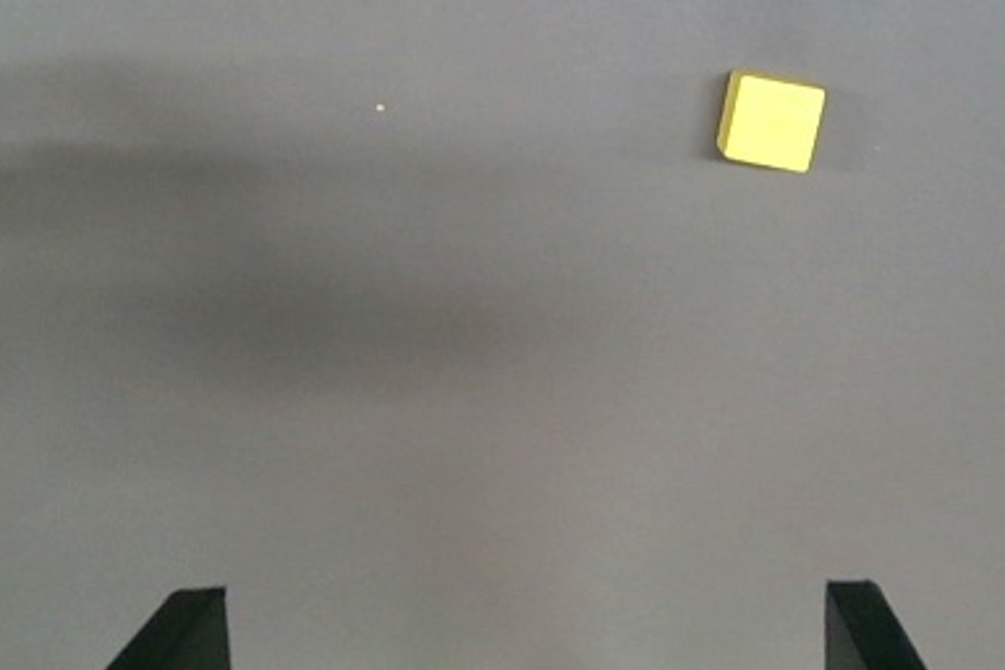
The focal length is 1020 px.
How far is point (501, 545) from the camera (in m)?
0.700
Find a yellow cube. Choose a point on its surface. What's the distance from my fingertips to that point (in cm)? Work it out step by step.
Where the fingertips would meet: pixel (528, 603), depth ≈ 16.4 cm
Yellow cube: pixel (773, 113), depth ≈ 58.4 cm
Ahead = object depth - fingertip depth = 58.4 - 16.4 = 42.0 cm
Right of the fingertips ≈ 11.3 cm
Down from the fingertips ≈ -12.9 cm
Total distance = sqrt(ahead^2 + right^2 + down^2) = sqrt(42.0^2 + 11.3^2 + (-12.9)^2) = 45.4 cm
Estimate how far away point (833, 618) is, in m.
0.145
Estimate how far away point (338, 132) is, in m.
0.637
